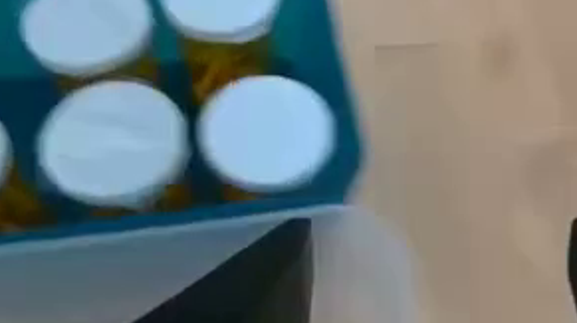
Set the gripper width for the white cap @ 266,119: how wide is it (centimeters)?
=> 4.6 centimeters
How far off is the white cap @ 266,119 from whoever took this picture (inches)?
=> 8.8 inches
